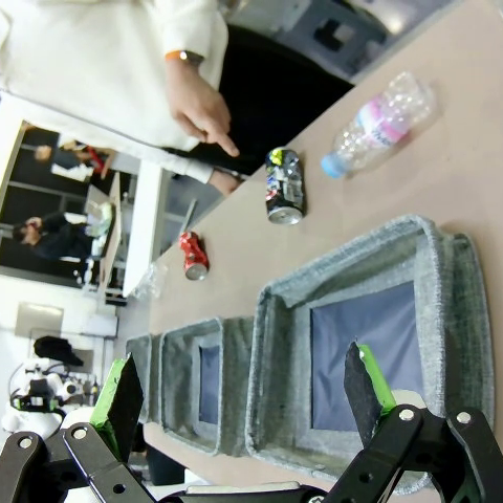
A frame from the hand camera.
**The dark can at pixel 284,170, length end to end?**
11.7 centimeters

**Width across the dark can at pixel 284,170, please.**
5.4 centimeters

**Depth reading at the pink label?**
37.6 centimeters

